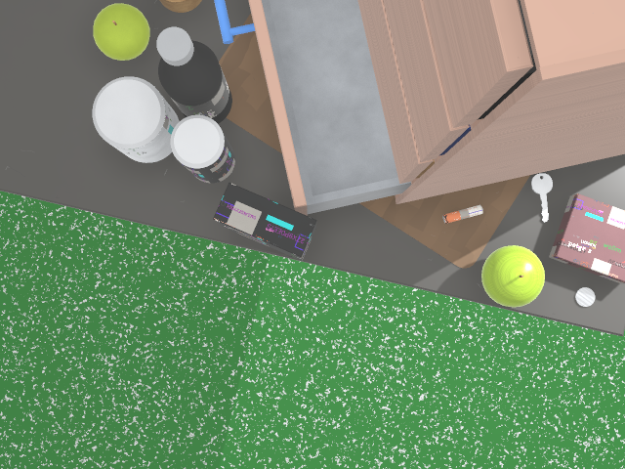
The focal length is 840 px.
point (199, 130)-the key at (542, 191) closer to camera - point (199, 130)
the box at (266, 221) depth estimate - 0.795 m
the key at (542, 191) distance from the box at (266, 221) - 0.345 m
Euclidean distance point (390, 110) to the can at (203, 149) - 0.190 m
the can at (203, 149) depth (from camera) - 0.822 m
